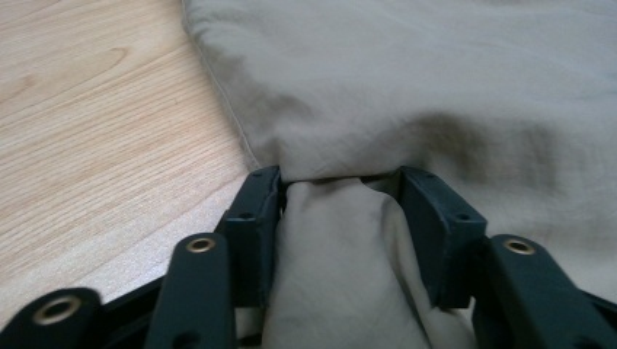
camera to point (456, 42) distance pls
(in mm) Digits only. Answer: 151
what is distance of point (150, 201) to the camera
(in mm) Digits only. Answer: 114
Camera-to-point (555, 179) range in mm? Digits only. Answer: 95
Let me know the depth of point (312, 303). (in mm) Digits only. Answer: 77
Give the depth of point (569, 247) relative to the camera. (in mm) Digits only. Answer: 91
